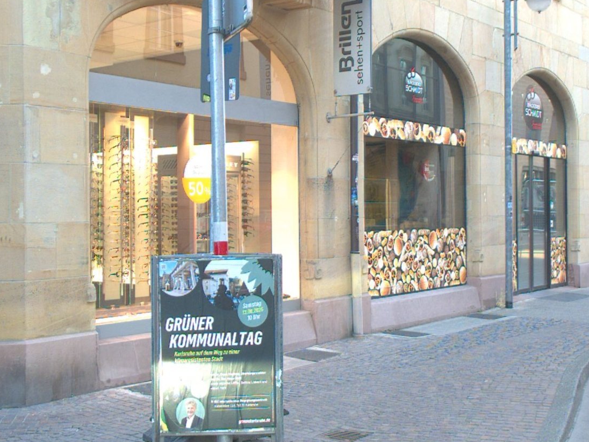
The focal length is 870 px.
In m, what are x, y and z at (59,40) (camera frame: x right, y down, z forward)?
(-1.89, -1.39, 6.94)

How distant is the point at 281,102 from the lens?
955cm

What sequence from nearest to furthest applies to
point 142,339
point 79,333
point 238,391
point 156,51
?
point 238,391
point 79,333
point 142,339
point 156,51

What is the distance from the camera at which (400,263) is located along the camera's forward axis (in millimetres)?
11528

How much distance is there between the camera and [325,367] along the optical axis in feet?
27.4

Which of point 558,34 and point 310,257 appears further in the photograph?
point 558,34

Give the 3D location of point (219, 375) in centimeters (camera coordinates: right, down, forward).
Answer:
(-39, 76, 450)

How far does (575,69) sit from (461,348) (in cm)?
841

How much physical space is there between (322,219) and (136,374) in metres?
3.12

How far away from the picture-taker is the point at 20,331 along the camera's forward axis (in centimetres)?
669

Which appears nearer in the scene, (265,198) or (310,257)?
(310,257)

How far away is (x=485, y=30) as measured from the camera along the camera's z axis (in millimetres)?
13102

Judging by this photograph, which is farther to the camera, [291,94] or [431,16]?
[431,16]

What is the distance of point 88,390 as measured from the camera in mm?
7120

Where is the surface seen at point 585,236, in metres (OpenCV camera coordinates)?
(5.48, 0.27, 16.44)

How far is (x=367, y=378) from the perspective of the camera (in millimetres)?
7748

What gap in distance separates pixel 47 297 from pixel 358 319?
169 inches

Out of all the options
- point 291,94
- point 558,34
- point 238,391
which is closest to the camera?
point 238,391

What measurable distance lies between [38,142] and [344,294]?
4.45 m

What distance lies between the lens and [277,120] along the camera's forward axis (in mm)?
9484

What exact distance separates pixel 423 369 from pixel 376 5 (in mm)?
4580

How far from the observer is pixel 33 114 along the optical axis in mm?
6745

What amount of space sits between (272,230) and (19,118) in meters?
4.26
